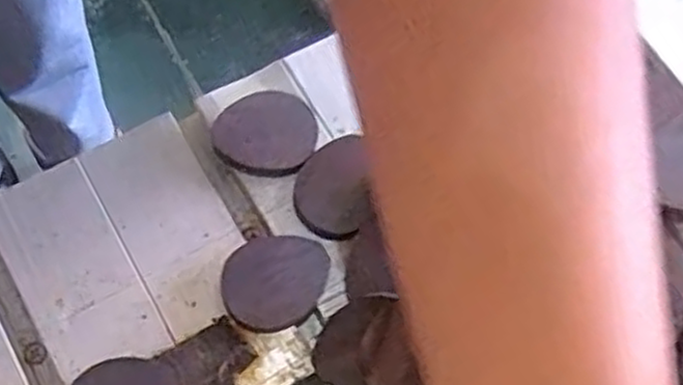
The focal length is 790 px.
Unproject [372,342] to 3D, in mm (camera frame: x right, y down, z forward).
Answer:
(11, 55, 290)

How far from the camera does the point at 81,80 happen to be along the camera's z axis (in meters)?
0.94

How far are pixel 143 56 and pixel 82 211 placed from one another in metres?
0.94

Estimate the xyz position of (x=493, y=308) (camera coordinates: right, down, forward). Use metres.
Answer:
(0.035, 0.027, 0.184)

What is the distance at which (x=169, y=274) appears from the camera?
0.32 metres

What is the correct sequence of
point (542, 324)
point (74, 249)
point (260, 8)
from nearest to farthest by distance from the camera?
point (542, 324) → point (74, 249) → point (260, 8)

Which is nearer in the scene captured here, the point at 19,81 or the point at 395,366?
the point at 395,366

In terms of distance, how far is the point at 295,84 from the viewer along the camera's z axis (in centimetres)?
35.5

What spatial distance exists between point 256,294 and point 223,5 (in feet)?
3.27

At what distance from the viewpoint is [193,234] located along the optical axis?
1.059ft

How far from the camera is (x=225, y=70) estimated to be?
1.21 meters

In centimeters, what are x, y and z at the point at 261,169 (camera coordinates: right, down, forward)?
(-3.4, -1.0, 33.1)

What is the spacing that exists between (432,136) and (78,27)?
2.505ft

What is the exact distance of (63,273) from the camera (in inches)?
12.18

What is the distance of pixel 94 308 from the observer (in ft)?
1.00

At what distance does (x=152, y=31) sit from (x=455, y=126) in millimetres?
1093

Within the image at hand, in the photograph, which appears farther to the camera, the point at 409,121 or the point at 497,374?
the point at 409,121

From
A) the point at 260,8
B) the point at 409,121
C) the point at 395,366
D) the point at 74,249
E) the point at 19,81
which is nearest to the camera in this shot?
the point at 409,121

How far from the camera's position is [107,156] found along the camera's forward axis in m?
0.33

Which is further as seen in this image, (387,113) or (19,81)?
(19,81)

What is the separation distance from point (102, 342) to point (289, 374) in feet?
0.24

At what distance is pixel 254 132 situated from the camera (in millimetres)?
335

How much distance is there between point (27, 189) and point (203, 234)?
7.6 centimetres
